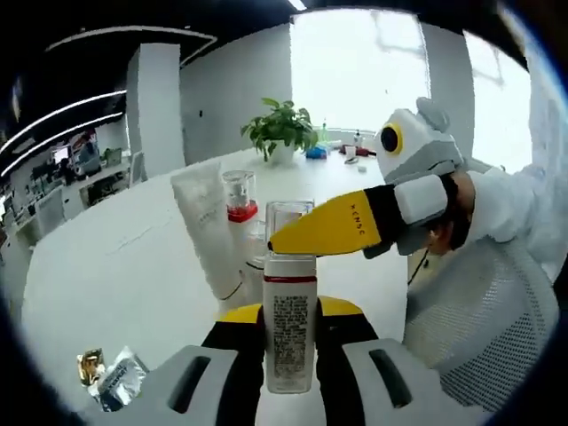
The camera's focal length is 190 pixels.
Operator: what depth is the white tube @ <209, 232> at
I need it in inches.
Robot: Maybe 6.6in.
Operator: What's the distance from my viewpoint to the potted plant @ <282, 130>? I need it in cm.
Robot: 84.9cm.
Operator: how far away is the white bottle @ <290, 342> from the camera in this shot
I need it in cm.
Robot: About 8.4cm from the camera.
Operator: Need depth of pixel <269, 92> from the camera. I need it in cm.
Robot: It's roughly 229.7cm from the lens.
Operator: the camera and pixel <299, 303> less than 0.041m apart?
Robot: no
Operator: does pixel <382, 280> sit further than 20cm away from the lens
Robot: yes
